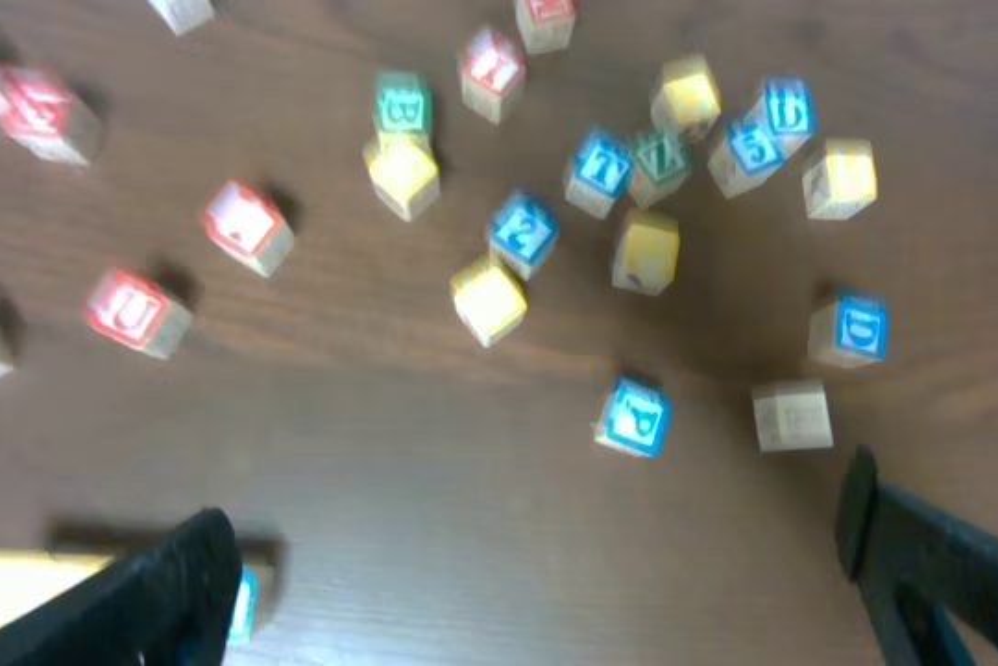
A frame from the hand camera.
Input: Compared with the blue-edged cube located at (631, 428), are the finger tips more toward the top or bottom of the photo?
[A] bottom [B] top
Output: [A]
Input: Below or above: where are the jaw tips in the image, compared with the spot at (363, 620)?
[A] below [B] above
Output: [B]
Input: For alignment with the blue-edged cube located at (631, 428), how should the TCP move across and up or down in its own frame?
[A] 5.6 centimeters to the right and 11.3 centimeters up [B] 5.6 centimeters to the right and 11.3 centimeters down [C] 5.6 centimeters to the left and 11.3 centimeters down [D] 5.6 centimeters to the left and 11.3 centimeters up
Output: [B]
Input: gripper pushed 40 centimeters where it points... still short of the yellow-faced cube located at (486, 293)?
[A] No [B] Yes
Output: [A]
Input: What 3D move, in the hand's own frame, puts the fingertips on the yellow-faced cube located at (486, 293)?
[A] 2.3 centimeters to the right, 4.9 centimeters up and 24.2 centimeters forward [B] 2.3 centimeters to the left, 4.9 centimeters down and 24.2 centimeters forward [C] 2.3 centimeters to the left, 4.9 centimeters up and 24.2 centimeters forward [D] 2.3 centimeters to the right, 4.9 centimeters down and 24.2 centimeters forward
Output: [B]
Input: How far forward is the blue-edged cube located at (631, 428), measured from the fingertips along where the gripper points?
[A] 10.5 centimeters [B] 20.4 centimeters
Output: [B]
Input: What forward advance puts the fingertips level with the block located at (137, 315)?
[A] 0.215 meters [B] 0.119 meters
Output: [A]
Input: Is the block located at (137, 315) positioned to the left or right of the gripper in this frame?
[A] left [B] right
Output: [A]
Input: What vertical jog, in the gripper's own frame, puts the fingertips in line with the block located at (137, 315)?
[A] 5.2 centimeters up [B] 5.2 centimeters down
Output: [B]
